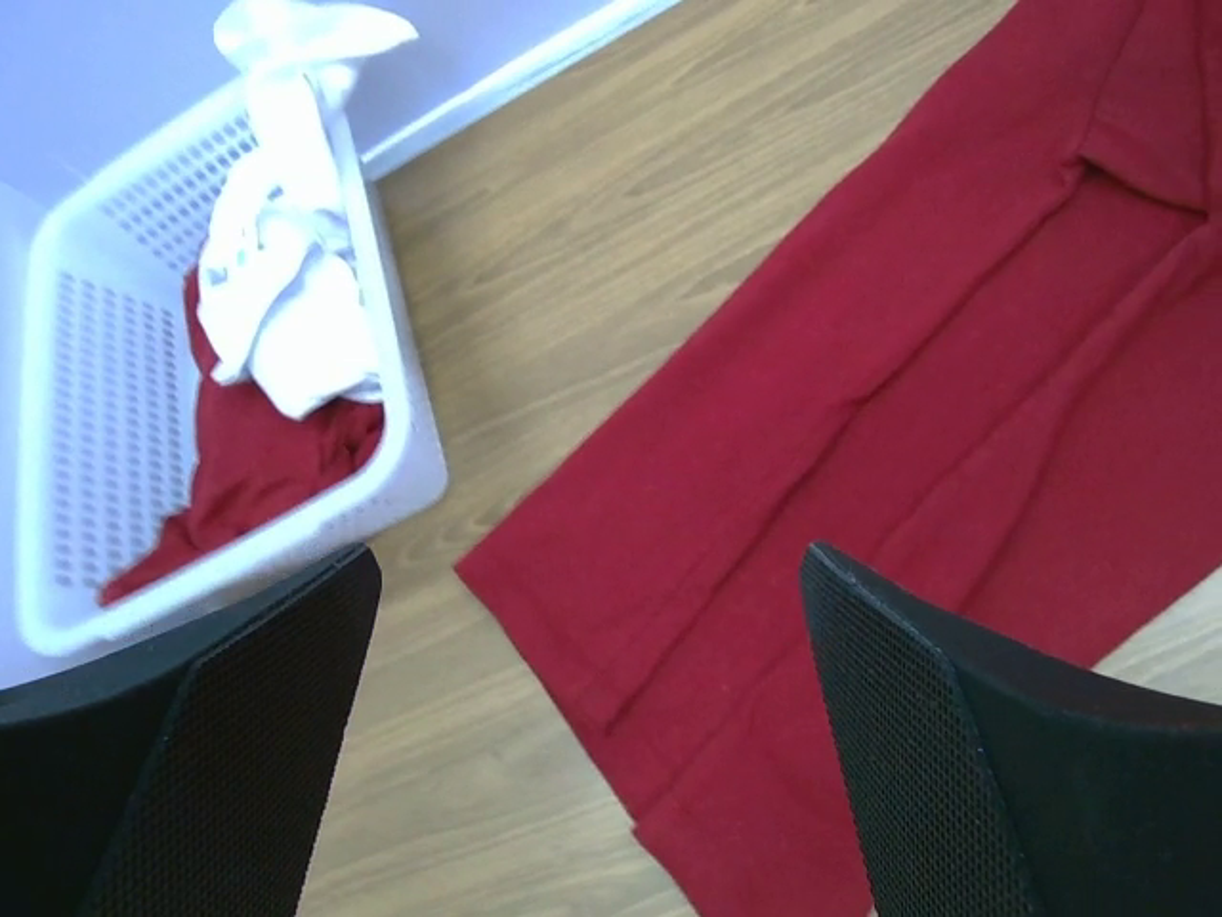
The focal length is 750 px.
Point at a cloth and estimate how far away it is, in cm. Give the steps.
Pixel: (961, 383)
Endpoints: (764, 263), (1131, 630)
Size in pixels = sqrt((1131 - 764)^2 + (630 - 263)^2) = 519 px
Real size: about 25.5 cm
Distance = focal length * real size / size in pixels = 750 * 25.5 / 519 = 36.8 cm
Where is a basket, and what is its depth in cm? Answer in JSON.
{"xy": [107, 367], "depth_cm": 52.4}
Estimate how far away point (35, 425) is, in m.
0.47
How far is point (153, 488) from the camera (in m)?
0.51
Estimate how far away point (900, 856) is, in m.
0.10
